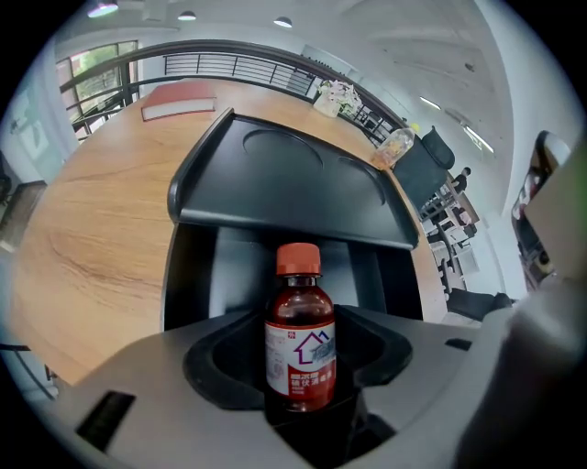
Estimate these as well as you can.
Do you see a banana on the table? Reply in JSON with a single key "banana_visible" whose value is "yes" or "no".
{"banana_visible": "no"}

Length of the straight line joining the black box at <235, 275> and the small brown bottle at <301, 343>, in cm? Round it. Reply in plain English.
8 cm or so.

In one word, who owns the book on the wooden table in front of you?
Unknown

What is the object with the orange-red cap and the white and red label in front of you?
It is a small bottle with a house-shaped design on its label.

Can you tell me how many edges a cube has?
12 edges

